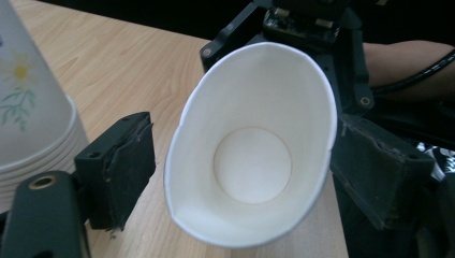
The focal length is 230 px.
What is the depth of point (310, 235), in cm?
22.4
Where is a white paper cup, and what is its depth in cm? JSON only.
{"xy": [248, 158], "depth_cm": 13.6}
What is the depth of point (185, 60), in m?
0.399
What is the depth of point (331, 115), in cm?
9.2
